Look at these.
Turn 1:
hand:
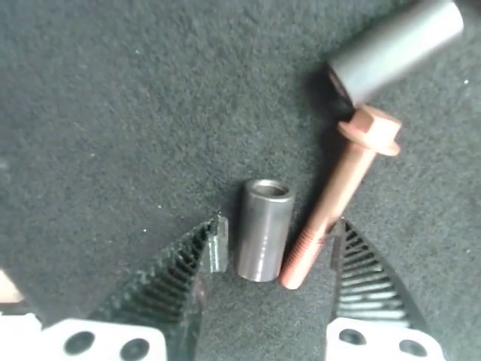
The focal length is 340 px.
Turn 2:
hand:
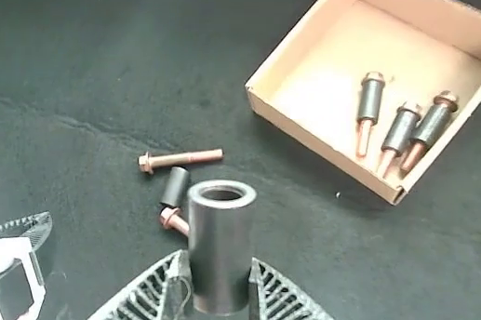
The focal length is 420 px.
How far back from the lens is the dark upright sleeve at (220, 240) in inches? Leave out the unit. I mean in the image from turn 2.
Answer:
4.7
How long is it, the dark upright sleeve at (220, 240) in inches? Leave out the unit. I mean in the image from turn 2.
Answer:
1.6
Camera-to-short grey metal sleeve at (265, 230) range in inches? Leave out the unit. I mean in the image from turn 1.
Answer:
5.0
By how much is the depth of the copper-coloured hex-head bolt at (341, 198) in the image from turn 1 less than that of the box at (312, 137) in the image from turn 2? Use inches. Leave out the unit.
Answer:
8.4
